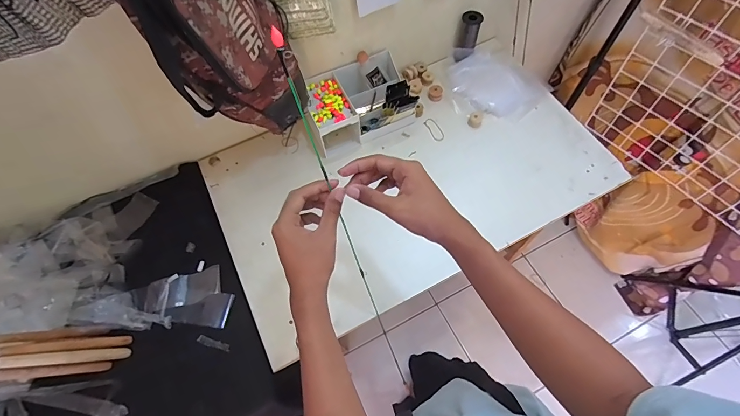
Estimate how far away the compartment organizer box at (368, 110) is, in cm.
83.2
